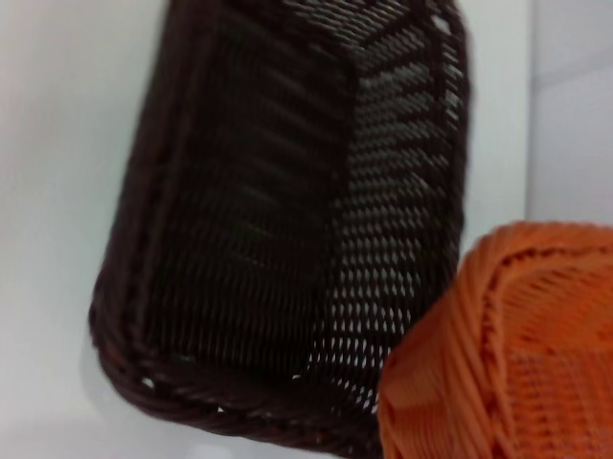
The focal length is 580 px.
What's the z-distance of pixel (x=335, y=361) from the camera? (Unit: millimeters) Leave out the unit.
361
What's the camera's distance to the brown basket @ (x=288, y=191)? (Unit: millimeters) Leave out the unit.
373
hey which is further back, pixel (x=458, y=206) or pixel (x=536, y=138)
pixel (x=536, y=138)
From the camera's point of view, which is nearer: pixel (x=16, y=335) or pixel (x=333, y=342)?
pixel (x=16, y=335)
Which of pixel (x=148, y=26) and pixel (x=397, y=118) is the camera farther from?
pixel (x=397, y=118)
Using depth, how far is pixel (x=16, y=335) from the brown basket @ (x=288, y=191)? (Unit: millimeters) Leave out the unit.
175
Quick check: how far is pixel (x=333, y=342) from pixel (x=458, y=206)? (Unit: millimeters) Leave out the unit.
115
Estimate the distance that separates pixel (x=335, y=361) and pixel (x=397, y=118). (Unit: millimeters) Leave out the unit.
167
